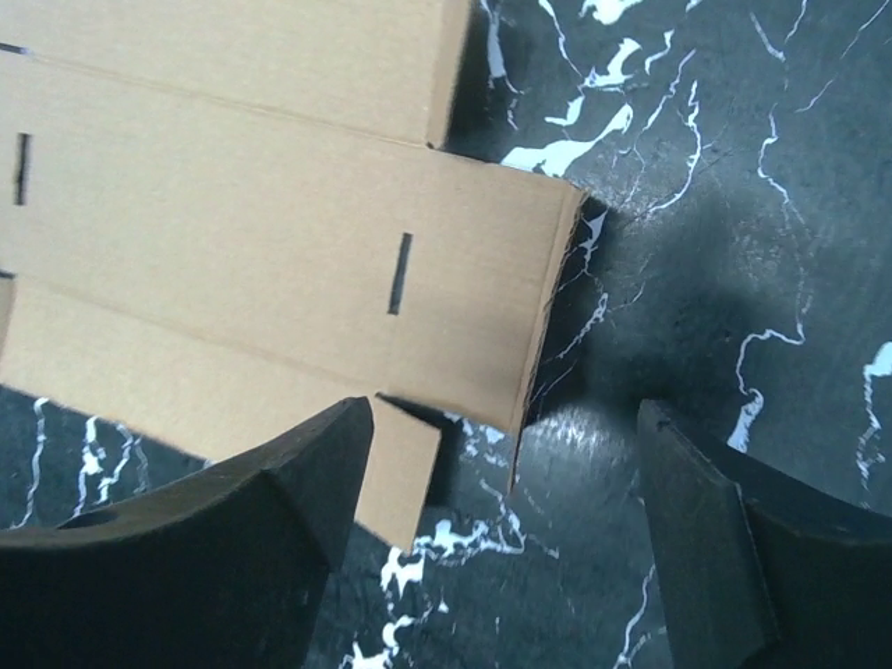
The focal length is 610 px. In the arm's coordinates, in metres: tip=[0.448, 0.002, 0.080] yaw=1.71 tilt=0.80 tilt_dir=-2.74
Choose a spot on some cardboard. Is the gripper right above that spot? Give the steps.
Cardboard: at (272, 264)
Going straight down, the gripper lands at: (552, 372)
Gap right in the image ≈ -0.109 m
Gap up in the image ≈ 0.037 m
Image right, in the arm's axes = (cos(yaw), sin(yaw)) = (cos(1.71), sin(1.71)) = (-0.139, 0.990)
Image up, in the arm's axes = (-sin(yaw), cos(yaw)) = (-0.990, -0.139)
Move = gap right * image right + gap up * image up = -0.109 * (-0.139, 0.990) + 0.037 * (-0.990, -0.139) = (-0.021, -0.113) m
Target = tip + move = (0.448, 0.002) + (-0.021, -0.113) = (0.427, -0.111) m
Distance to move = sqrt((-0.021)^2 + (-0.113)^2) = 0.115 m
Lined up (within 0.02 m)? 0.115 >= 0.02, so no
